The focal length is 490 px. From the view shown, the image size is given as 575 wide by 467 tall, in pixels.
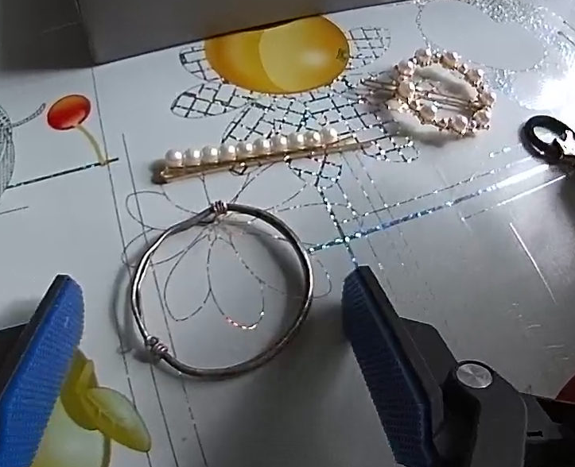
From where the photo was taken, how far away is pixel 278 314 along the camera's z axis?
5.11 inches

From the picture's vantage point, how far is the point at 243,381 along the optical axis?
12.0cm

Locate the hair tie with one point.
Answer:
(530, 135)

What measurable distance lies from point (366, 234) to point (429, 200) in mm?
25

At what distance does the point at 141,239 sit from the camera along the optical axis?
0.137 m

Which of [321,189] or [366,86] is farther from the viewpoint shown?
[366,86]

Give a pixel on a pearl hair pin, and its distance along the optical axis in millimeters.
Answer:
(254, 147), 152 millimeters

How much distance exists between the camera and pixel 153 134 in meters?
0.157

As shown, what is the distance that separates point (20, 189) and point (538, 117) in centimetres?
19.3

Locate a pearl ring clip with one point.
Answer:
[444,103]

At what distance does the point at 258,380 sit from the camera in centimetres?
12.0

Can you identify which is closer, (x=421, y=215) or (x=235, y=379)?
(x=235, y=379)

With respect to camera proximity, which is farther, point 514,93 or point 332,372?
point 514,93

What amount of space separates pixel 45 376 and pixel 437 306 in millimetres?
101

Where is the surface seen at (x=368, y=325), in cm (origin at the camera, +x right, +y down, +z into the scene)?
(1.8, 2.0, 10.4)

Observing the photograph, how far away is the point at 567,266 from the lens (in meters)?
0.142

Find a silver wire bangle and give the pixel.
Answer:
[307, 282]

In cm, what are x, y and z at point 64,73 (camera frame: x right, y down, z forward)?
(-8.6, -6.1, 16.9)

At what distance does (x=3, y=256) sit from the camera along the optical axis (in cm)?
13.0

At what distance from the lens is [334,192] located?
0.150 metres

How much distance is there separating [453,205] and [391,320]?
0.067m
